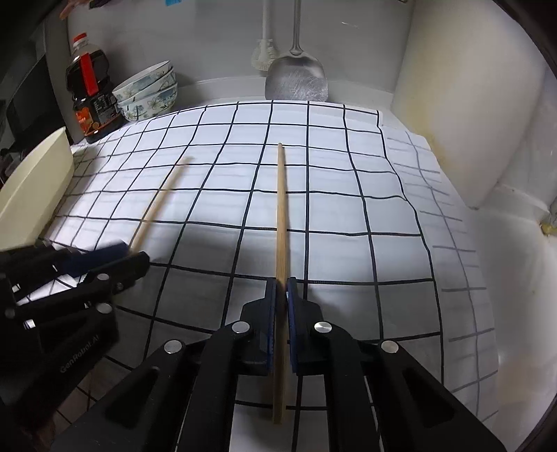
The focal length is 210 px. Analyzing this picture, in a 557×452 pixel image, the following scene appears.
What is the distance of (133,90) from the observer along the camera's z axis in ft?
0.71

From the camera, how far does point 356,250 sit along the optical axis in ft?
0.47

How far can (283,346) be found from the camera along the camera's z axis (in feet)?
0.35

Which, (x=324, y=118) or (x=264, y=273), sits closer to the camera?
(x=264, y=273)

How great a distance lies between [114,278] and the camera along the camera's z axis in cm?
9.5

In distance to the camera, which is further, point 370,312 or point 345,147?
point 345,147

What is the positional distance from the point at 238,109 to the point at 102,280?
0.846 feet

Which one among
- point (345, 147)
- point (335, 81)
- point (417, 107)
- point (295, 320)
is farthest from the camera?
point (335, 81)

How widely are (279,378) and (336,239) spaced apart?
0.10 m

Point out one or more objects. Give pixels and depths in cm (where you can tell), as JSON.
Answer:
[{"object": "brush", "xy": [265, 52]}, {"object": "metal spatula", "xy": [296, 81], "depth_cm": 24.4}, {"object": "cream wall", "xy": [462, 114]}]

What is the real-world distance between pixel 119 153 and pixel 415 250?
1.231ft

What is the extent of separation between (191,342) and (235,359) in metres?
0.06

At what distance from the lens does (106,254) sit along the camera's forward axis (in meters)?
0.11

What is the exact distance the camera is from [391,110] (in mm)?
327

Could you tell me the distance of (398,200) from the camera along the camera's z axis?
0.550 feet

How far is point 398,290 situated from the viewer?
0.12 meters

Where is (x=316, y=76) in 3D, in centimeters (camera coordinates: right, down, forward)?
(5.4, -23.3, 24.3)

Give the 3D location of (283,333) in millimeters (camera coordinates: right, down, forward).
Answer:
(2, 53, 110)
